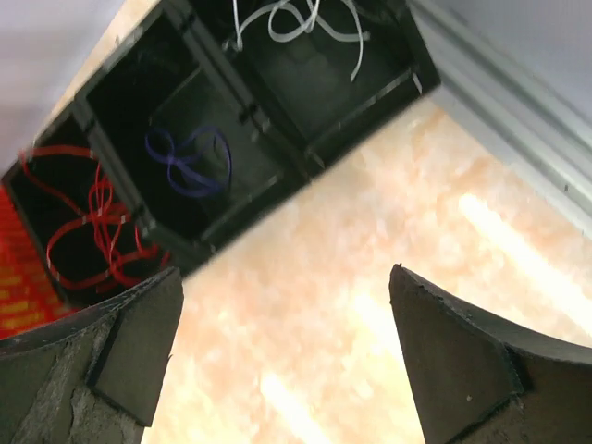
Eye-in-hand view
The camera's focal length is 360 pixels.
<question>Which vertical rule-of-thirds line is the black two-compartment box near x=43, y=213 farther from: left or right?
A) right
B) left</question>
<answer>A</answer>
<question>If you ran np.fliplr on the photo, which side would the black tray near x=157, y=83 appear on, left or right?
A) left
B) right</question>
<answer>B</answer>
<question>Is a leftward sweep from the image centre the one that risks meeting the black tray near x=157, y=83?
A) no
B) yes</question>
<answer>B</answer>
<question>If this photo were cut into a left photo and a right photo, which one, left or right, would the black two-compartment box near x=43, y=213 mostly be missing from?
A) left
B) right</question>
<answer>B</answer>
